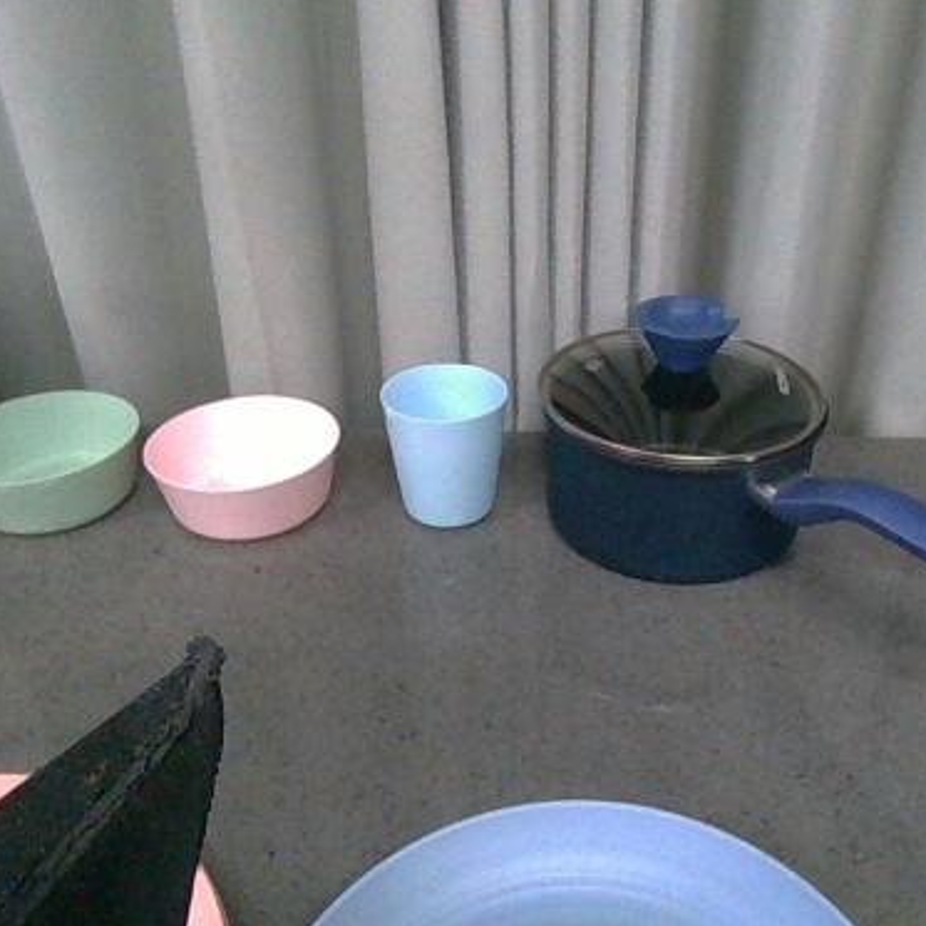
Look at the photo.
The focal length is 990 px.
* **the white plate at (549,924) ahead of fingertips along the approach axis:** 0.160 m
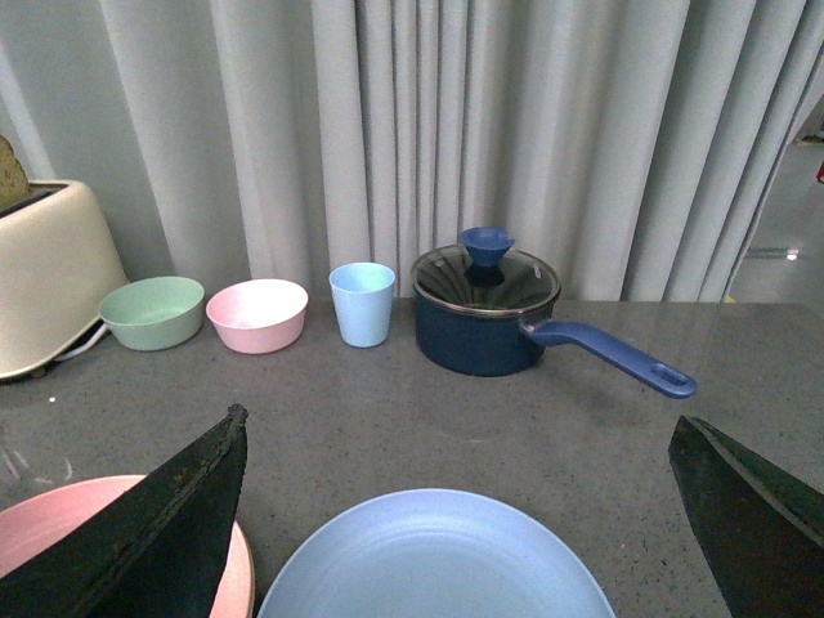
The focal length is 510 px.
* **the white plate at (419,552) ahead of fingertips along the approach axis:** 0.160 m
